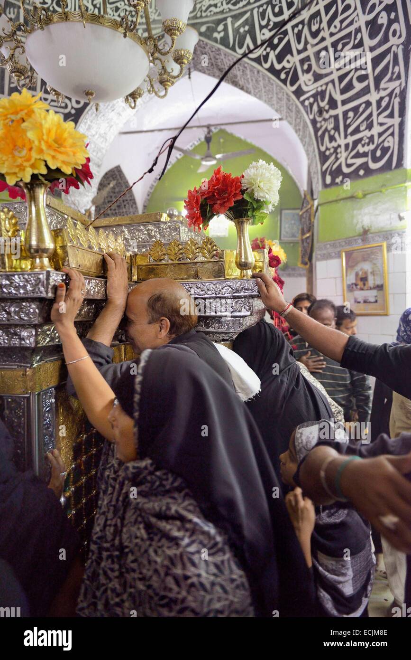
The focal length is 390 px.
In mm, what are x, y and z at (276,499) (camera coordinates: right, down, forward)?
(166, 398, 924)

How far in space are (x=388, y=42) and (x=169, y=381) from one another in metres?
4.66

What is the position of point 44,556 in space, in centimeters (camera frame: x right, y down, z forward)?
(-39, 55, 95)

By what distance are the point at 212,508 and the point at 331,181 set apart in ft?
16.4

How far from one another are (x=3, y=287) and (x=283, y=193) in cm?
989

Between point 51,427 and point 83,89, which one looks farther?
point 83,89

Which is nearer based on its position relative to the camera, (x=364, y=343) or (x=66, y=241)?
(x=66, y=241)

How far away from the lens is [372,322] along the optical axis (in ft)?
15.3

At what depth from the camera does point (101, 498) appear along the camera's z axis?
3.05ft

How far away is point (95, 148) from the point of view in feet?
17.9

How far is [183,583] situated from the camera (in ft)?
2.51

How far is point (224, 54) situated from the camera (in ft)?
16.5

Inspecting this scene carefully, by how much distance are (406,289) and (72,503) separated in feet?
13.6

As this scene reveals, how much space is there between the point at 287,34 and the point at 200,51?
1.19 meters

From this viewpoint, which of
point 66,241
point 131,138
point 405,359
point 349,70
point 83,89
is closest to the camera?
point 66,241

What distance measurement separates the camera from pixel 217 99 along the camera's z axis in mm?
8188

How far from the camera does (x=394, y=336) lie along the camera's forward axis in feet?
14.4

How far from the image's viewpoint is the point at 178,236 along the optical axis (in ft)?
6.46

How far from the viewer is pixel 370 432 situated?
2268 mm

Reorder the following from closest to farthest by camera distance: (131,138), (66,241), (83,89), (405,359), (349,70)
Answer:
(66,241) → (405,359) → (83,89) → (349,70) → (131,138)

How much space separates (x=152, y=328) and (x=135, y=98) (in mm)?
2268

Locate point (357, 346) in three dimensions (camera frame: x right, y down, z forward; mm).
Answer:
(513, 55, 1326)

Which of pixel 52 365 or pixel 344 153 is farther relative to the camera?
pixel 344 153
